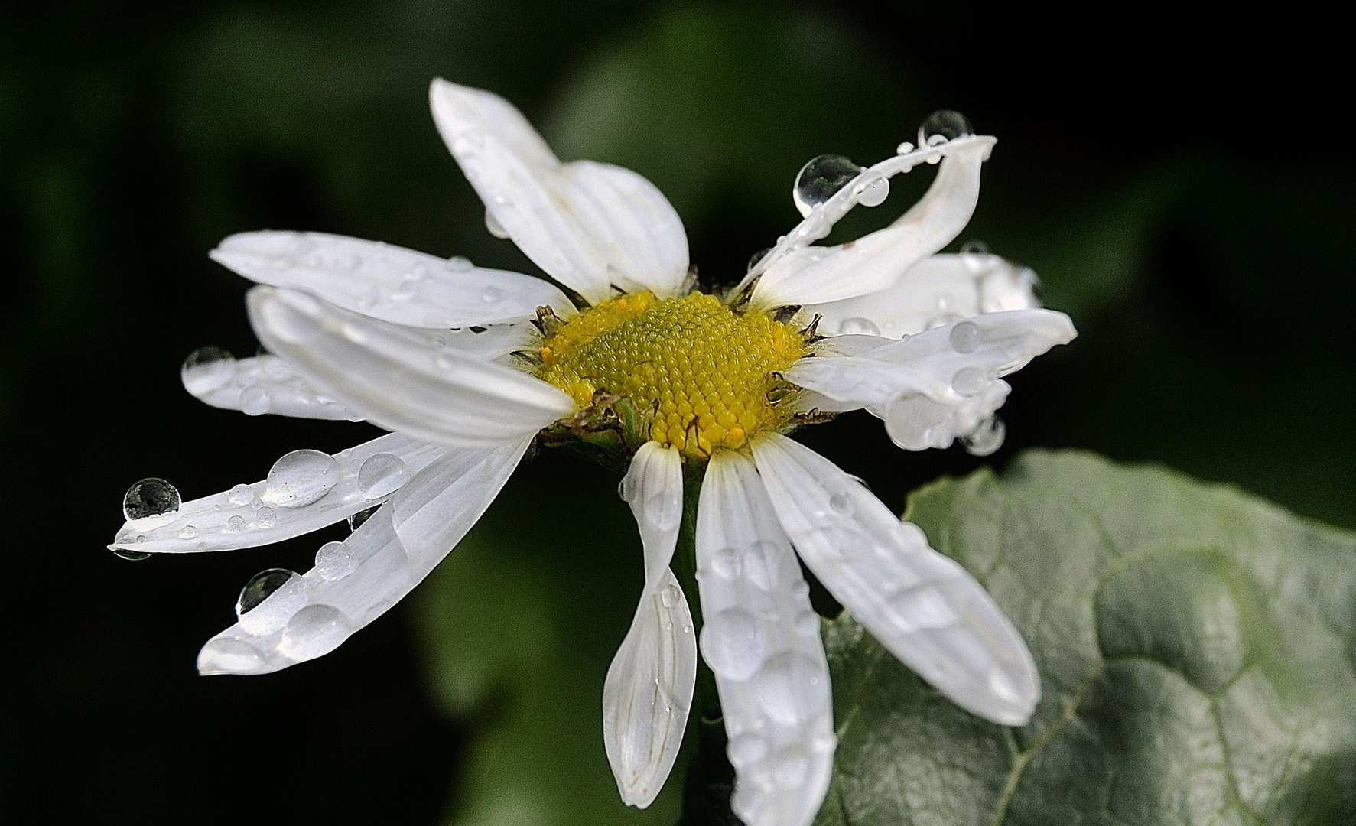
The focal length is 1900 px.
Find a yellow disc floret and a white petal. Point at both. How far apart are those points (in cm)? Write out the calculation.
Yellow disc floret: at (678, 366), depth ≈ 10.8 cm
White petal: at (388, 280), depth ≈ 11.3 cm
Difference in the image plane ≈ 1.8 cm
Depth difference = 11.3 − 10.8 = 0.5 cm
Straight-line distance = √(difference in the image plane² + depth difference²) = √(1.8² + 0.5²) = 1.9 cm
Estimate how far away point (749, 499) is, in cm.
10.3
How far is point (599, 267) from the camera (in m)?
0.117
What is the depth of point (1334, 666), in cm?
12.1
